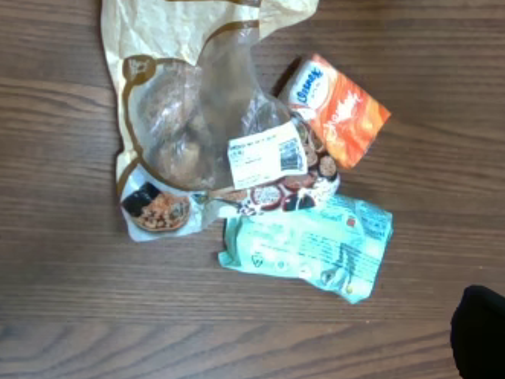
Measured against the claw, the light-green packet at 321,245 lies right.
The orange packet at 344,115 is located 274 mm from the end effector's fingertips.
Looking through the camera, the white barcode label at 266,155 is about 308 mm away.
